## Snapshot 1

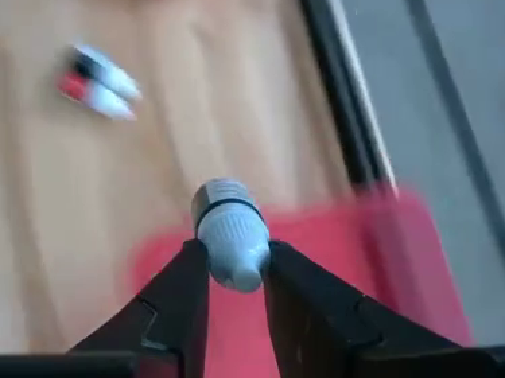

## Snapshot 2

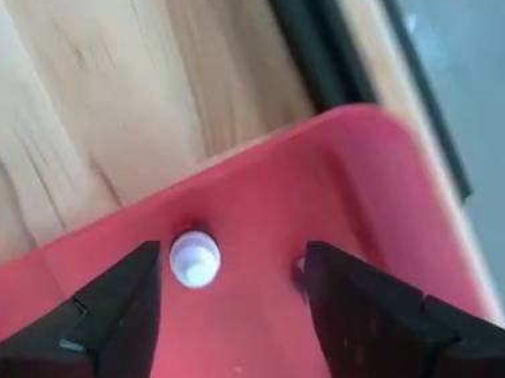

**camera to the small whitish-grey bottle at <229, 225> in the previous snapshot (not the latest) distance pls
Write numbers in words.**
Ten centimetres

